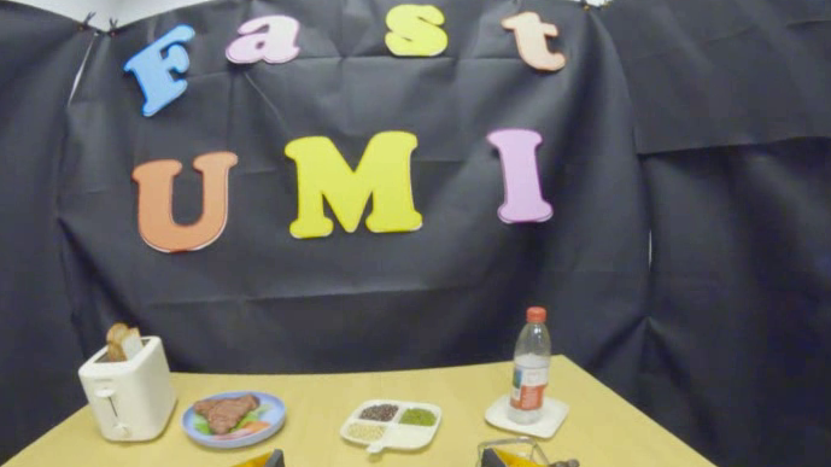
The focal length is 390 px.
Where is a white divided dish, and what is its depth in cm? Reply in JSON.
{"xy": [378, 436], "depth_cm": 59.5}
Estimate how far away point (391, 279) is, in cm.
102.8
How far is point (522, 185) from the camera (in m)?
1.01
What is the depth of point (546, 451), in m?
0.53
